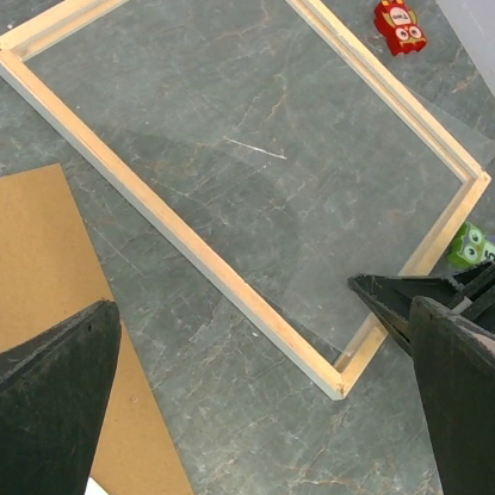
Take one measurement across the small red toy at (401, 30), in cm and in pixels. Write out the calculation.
Actual size ≈ 7.4 cm
Endpoints: (384, 0), (413, 51)
Size in pixels = √((413 − 384)² + (51 − 0)²) = 59 px
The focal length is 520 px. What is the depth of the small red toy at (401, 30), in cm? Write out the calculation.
Distance from the camera = focal length × actual size / size in pixels = 520 × 7.4 / 59 = 65.2 cm
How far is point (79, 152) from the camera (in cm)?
45.4
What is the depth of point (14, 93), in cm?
44.9
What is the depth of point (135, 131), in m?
0.48
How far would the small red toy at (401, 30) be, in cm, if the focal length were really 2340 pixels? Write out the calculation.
Distance from the camera = focal length × actual size / size in pixels = 2340 × 7.4 / 59 = 293.5 cm
